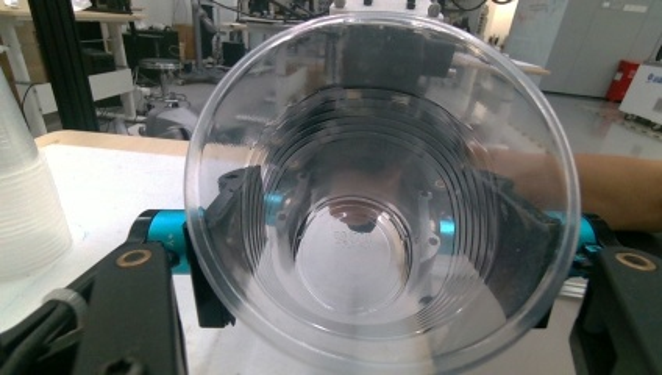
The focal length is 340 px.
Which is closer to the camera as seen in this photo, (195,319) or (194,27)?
(195,319)

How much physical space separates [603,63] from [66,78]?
582.6cm

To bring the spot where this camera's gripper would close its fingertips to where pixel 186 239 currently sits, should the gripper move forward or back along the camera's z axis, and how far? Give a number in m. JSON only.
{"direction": "back", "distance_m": 0.030}

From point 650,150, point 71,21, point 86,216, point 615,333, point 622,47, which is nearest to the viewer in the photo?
point 615,333

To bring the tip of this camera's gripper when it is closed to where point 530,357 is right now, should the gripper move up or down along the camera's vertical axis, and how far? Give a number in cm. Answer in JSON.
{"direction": "down", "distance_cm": 12.3}

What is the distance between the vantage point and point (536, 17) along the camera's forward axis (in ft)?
14.805

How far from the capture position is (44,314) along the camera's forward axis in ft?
0.208

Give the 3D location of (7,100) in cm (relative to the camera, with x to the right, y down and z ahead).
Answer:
(-23.5, -6.3, 24.4)

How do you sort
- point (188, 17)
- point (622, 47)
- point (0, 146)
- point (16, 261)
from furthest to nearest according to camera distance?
point (622, 47), point (188, 17), point (16, 261), point (0, 146)

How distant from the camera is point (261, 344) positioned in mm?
243

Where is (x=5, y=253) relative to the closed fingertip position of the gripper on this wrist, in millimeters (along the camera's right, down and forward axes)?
(-262, 44, 147)

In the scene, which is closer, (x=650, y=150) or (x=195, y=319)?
(x=195, y=319)

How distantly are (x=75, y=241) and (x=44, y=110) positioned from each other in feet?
6.495

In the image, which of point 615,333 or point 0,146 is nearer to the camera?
point 615,333

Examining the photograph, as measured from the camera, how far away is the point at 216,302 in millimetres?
86

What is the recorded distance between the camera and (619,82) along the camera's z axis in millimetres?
4543

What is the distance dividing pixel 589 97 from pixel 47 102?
6.000 meters

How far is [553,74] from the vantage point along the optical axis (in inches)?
182.09

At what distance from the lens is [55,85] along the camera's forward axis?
1087 millimetres

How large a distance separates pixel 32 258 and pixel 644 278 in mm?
371

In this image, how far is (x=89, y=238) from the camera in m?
0.328

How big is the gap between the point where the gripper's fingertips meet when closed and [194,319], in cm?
20.4

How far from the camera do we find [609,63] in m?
4.516

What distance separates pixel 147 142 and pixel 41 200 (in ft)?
1.111

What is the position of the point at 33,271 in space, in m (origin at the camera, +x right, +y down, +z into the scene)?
(-0.246, 0.069, 0.278)

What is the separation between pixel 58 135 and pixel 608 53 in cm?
593.3

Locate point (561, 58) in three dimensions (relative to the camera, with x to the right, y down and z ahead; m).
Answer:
(3.105, -1.741, 4.535)
